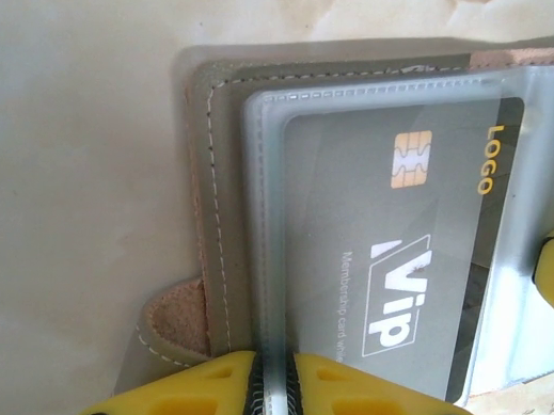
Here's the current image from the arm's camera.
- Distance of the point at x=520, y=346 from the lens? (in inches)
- 5 in
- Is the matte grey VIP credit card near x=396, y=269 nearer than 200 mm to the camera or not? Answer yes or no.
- yes
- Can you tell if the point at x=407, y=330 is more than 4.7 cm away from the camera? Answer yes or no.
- yes
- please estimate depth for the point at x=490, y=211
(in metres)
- 0.10 m
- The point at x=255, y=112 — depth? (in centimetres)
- 7 cm
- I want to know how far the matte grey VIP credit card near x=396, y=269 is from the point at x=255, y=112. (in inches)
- 2 in
